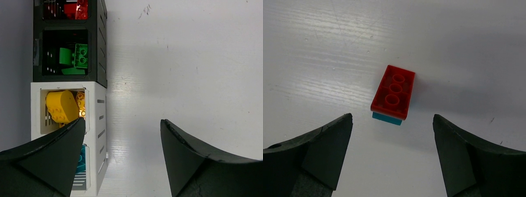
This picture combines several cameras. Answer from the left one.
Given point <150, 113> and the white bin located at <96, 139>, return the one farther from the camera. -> Point <150, 113>.
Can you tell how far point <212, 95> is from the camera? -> 41.1 cm.
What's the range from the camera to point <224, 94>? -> 41.2 cm.
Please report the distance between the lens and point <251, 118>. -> 41.1 cm.
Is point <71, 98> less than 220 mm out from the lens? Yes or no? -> No.
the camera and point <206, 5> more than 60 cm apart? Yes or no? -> No.
